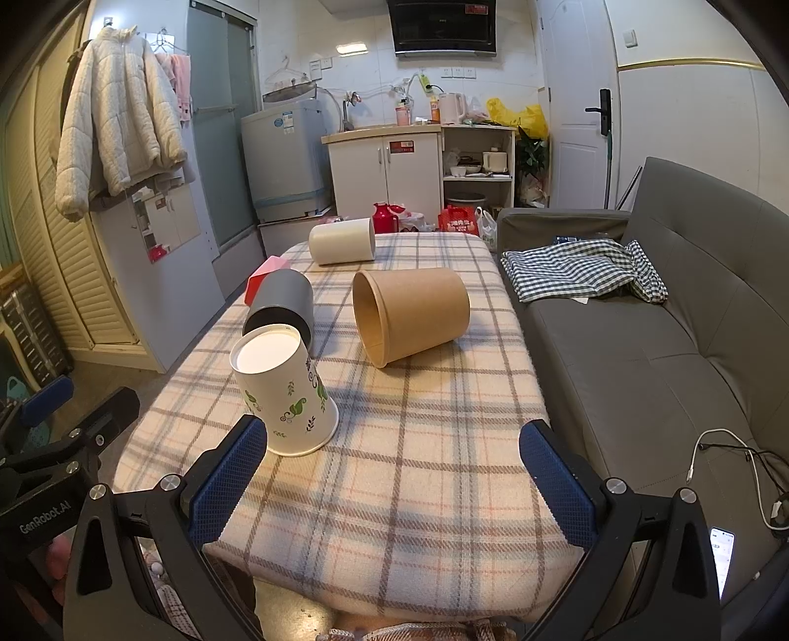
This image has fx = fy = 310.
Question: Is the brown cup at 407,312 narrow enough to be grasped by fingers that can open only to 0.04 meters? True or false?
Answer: false

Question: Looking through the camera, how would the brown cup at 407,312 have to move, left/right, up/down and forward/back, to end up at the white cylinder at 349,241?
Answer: left: 0.08 meters, up: 0.13 meters, forward: 0.21 meters

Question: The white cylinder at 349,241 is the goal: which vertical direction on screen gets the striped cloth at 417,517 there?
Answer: up

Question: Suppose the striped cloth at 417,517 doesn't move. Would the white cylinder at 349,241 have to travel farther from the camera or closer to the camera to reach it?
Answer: closer

